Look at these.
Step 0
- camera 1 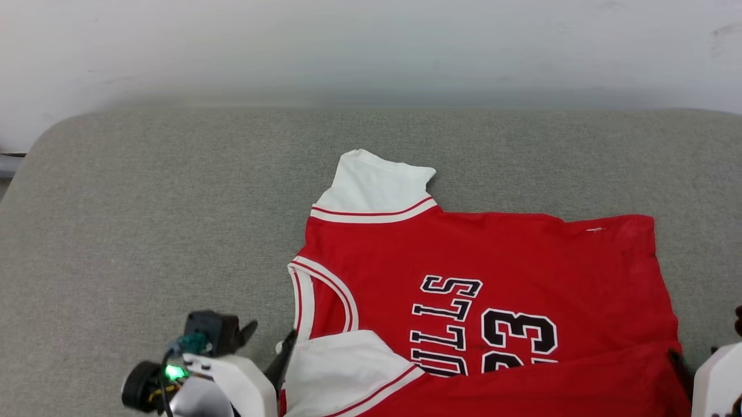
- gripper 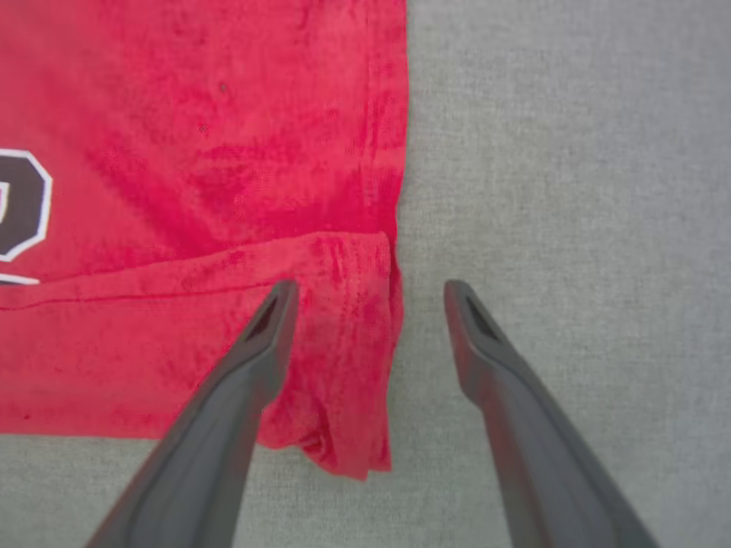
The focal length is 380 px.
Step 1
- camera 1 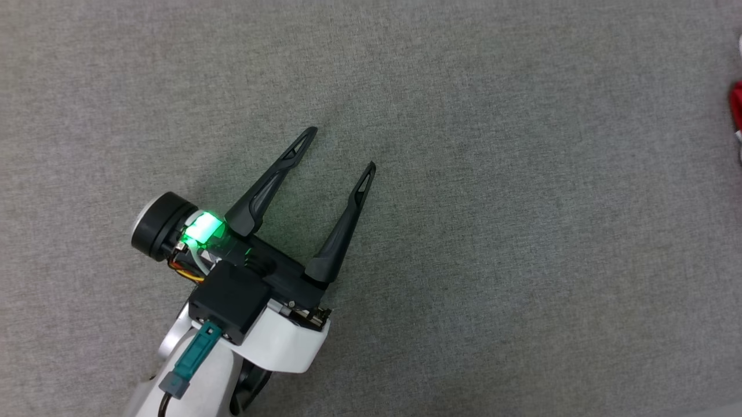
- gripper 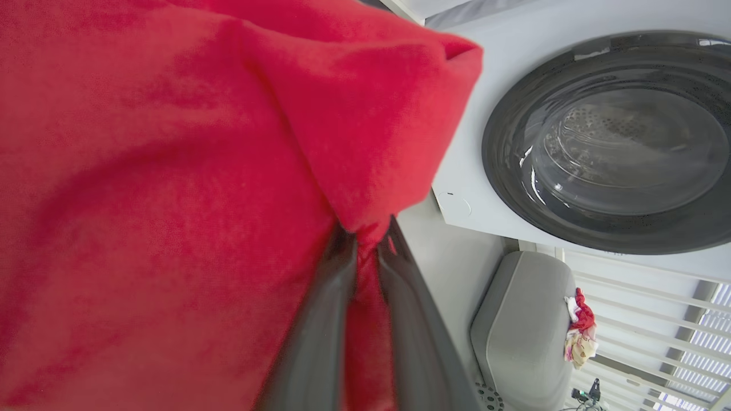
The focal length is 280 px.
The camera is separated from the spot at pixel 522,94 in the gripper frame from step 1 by 44.8 cm.
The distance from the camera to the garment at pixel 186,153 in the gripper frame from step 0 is 14.7 cm.
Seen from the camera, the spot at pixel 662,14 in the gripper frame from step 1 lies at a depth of 30.5 cm.
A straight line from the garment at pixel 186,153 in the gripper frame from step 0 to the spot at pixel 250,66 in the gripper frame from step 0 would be 4.5 cm long.
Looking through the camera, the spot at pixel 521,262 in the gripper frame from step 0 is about 15.4 cm away.
